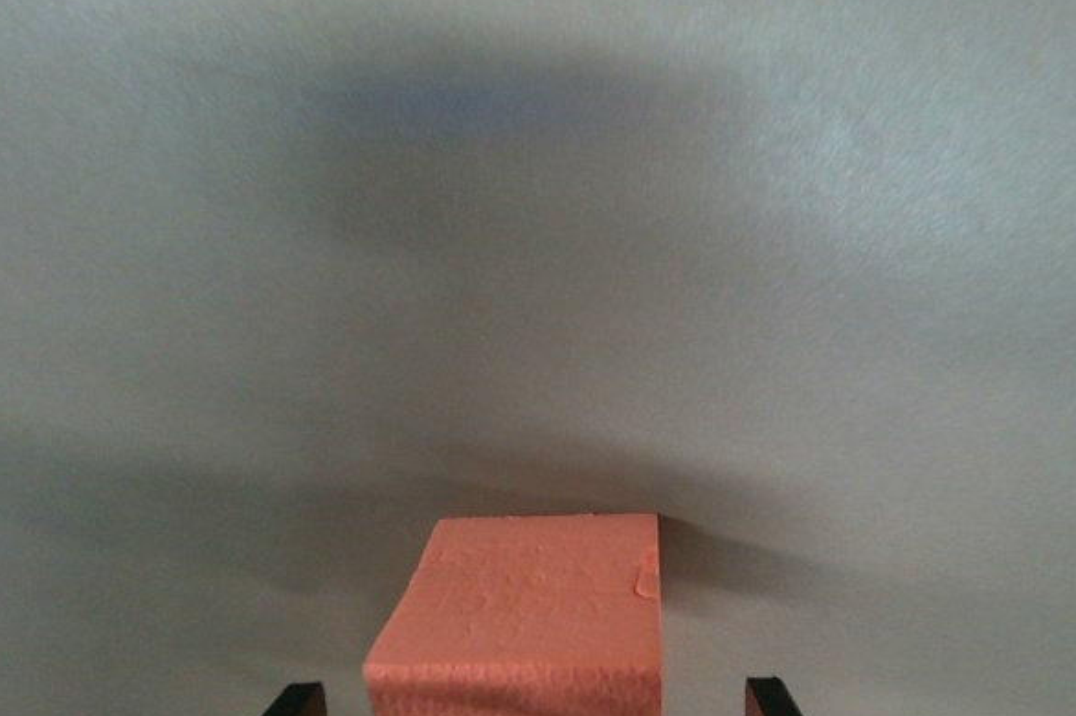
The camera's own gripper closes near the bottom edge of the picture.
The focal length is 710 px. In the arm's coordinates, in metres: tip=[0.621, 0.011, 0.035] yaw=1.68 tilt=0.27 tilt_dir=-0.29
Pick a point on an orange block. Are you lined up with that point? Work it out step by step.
Orange block: at (527, 696)
Where the gripper would land: (538, 692)
Offset right in the image: about 0.002 m
Offset up in the image: about 0.019 m
Image right, in the arm's axes = (cos(yaw), sin(yaw)) = (cos(1.68), sin(1.68)) = (-0.109, 0.994)
Image up, in the arm's axes = (-sin(yaw), cos(yaw)) = (-0.994, -0.109)
Move = offset right * image right + offset up * image up = 0.002 * (-0.109, 0.994) + 0.019 * (-0.994, -0.109) = (-0.019, 0.000) m
Target = tip + move = (0.621, 0.011) + (-0.019, 0.000) = (0.602, 0.011) m
Length of the move = sqrt((-0.019)^2 + 0.000^2) = 0.019 m
Lined up (within 0.02 m)? 0.019 < 0.02, so yes
